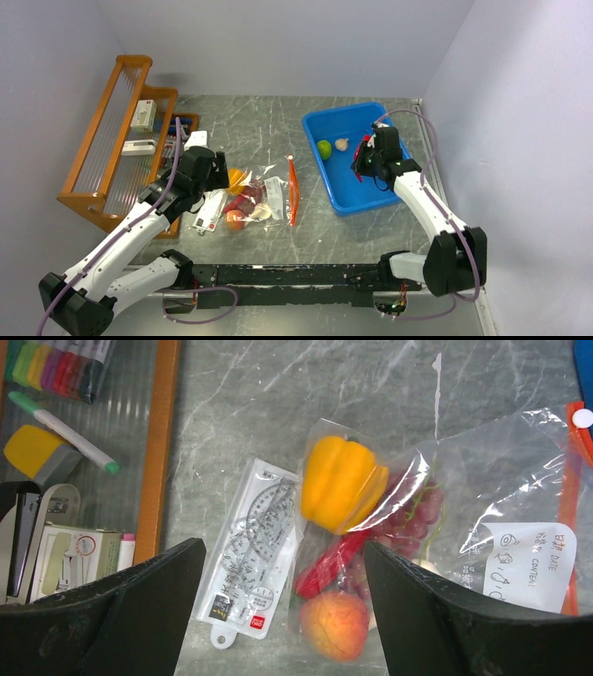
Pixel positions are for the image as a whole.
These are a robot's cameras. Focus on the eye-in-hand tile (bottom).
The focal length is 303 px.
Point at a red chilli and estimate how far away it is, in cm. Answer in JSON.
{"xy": [329, 564], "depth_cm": 29.1}
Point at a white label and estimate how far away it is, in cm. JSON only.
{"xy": [533, 564], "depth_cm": 22.5}
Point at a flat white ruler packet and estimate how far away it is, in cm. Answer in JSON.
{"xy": [253, 551], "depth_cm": 31.5}
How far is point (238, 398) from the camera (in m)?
0.325
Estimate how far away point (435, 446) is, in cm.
33.0
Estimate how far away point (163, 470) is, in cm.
29.6
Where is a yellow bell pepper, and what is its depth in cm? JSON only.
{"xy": [342, 480], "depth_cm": 25.3}
